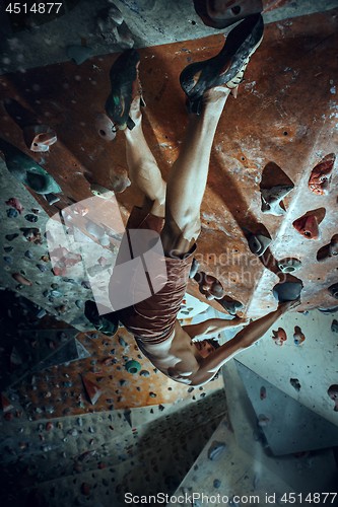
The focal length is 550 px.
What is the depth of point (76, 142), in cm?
235.5
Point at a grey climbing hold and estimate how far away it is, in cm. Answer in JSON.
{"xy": [274, 199], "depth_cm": 221.9}
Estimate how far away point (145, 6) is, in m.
1.825
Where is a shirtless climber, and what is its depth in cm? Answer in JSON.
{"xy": [181, 209], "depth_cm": 206.3}
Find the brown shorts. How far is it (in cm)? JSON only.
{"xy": [164, 300], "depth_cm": 238.8}
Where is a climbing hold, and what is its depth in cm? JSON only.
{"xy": [322, 175], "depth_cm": 211.4}
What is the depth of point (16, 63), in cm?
209.0
